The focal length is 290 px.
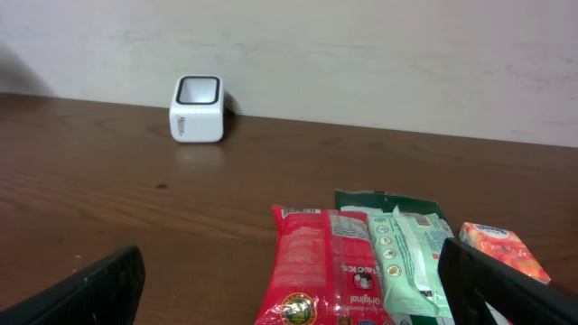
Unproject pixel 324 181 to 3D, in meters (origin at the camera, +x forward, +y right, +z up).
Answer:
(0.433, 0.057, -0.029)

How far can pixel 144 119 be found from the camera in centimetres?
58.6

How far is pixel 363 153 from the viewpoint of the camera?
1.674ft

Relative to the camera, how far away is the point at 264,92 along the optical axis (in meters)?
0.60

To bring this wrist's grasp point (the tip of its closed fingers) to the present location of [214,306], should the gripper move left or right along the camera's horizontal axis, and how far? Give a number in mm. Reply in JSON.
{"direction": "left", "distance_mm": 63}

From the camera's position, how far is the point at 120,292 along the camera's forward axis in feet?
0.27

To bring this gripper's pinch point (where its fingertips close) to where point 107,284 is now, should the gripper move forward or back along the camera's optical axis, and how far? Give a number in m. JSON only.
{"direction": "back", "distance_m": 0.019}

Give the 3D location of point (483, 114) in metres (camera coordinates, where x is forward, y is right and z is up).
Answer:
(0.565, 0.384, 0.092)

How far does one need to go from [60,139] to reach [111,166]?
150 millimetres

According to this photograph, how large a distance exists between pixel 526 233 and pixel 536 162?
23.5cm

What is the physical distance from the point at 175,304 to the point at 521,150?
0.64m

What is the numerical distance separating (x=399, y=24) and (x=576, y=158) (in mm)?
407

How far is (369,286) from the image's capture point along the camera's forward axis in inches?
9.41

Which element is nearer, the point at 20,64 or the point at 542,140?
the point at 542,140

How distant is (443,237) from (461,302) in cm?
23.9

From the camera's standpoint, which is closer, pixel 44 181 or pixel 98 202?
pixel 98 202

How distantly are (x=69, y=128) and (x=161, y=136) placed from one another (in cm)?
17.9

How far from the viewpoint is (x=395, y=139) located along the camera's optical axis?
1.845ft

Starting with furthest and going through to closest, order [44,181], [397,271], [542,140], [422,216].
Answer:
1. [542,140]
2. [44,181]
3. [422,216]
4. [397,271]

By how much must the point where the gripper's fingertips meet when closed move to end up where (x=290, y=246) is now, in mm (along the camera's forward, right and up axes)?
(185, 4, -46)

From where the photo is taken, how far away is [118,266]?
8.1cm

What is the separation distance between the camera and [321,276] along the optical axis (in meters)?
0.25

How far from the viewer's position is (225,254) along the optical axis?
308mm

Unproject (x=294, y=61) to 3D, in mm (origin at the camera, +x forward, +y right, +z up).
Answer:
(562, 16, 191)

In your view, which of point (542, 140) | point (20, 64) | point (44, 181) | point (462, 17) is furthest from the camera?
point (20, 64)

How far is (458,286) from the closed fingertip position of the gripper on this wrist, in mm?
52

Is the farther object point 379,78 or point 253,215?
point 379,78
